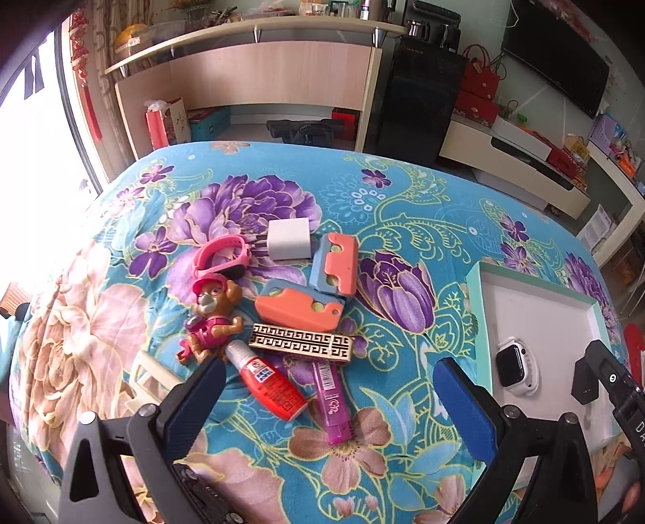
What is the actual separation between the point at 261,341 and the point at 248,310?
41mm

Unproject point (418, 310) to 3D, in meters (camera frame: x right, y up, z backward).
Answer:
(0.093, -0.046, -0.226)

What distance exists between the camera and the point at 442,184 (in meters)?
0.36

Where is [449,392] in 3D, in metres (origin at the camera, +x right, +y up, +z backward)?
(0.055, -0.055, -0.086)

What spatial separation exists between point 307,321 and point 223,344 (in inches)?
2.82

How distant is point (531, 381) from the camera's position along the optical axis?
0.15m

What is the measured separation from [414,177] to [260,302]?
0.30 m

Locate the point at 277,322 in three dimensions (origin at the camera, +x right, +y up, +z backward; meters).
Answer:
(-0.037, -0.049, -0.196)

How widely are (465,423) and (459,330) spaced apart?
16.7 cm

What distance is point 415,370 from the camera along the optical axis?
187mm

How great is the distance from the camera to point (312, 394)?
6.81 inches

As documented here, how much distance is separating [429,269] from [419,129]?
1127 millimetres

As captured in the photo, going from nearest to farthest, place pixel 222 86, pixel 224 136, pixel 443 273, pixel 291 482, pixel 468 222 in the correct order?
pixel 291 482, pixel 443 273, pixel 468 222, pixel 222 86, pixel 224 136

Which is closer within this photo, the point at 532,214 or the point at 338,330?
the point at 338,330

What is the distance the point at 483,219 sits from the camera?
32.4cm

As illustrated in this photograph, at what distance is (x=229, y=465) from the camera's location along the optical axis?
0.421 ft

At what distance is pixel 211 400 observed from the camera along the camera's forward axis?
87mm

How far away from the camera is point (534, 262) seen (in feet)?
0.94

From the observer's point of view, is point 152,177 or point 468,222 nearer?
point 468,222

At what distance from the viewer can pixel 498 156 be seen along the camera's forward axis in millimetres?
1056

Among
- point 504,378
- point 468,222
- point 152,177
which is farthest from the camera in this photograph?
point 152,177

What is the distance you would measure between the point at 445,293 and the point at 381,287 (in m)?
0.07

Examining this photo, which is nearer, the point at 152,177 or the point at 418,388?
the point at 418,388
